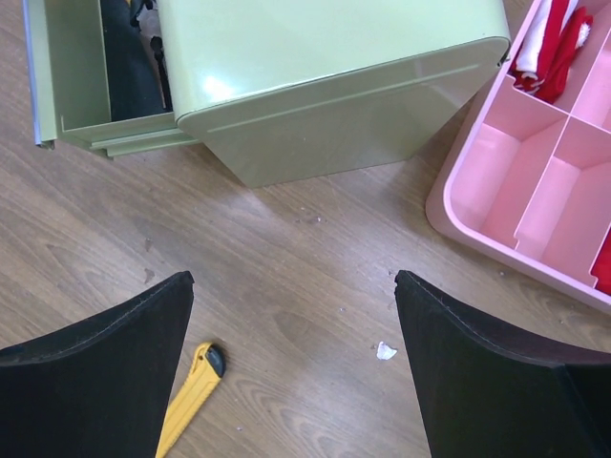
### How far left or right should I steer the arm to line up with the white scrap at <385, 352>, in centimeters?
7.5 cm right

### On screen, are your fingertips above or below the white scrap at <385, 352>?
above

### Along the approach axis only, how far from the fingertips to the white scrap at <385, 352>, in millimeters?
approx. 50 mm

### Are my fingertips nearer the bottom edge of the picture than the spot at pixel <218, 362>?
no

